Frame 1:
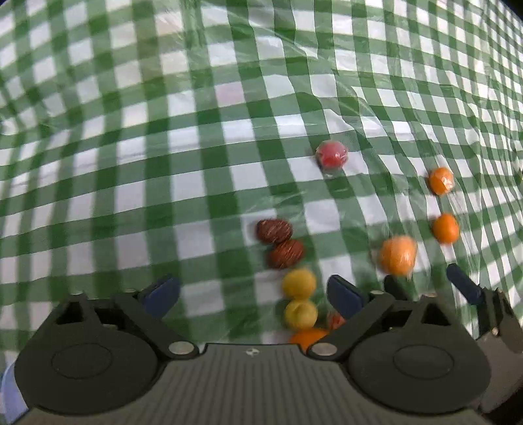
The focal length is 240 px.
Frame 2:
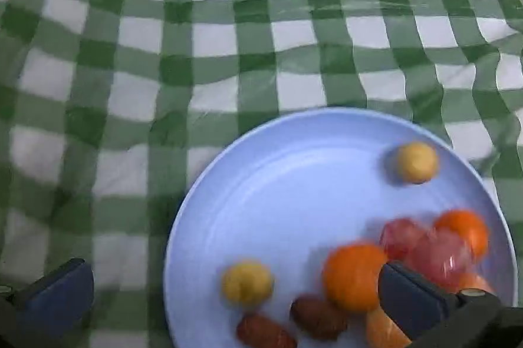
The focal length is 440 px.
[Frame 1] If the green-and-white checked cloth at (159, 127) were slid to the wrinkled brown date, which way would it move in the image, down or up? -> down
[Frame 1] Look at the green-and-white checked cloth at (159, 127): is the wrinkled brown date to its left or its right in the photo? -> right
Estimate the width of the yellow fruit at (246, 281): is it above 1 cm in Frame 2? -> Yes
